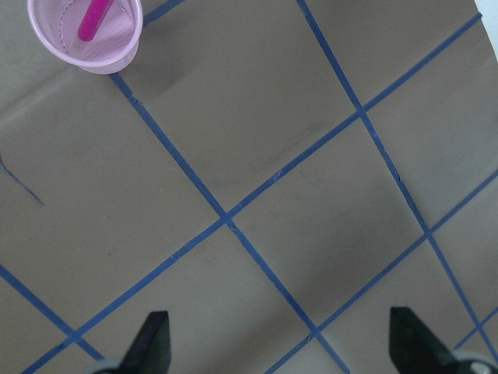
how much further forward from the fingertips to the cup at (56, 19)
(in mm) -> 261 mm ahead.
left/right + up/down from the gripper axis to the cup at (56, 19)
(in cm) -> The gripper should go 22.7 cm to the left and 21.4 cm up.
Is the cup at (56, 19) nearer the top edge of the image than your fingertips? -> Yes.
